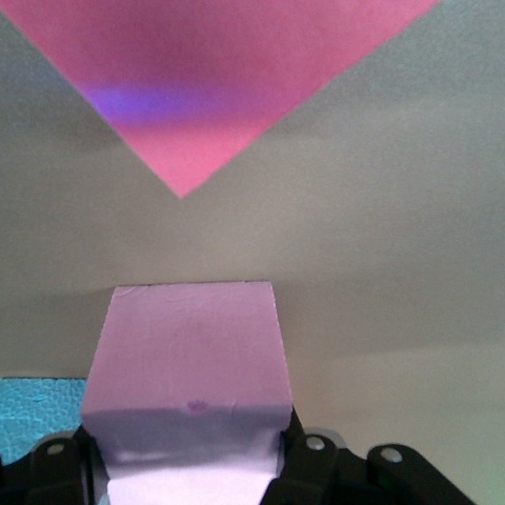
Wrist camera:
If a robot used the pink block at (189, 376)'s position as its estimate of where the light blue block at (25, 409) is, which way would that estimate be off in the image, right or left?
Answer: Right
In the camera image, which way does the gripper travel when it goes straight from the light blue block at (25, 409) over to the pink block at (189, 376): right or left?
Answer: Right
